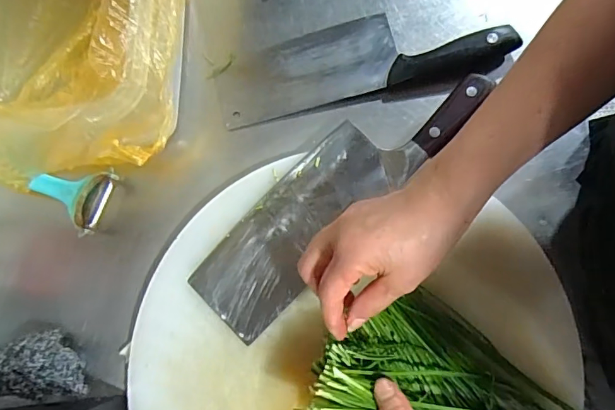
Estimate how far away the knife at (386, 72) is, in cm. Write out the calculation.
Opposite edges: (219, 92), (519, 33)
Physical size across the view ≈ 29.9 cm
Size in the image = √((519 − 219)² + (92 − 33)²) = 306 px
Focal length ≈ 450 px
Depth = focal length × physical size / size in the image = 450 × 29.9 / 306 = 44.0 cm
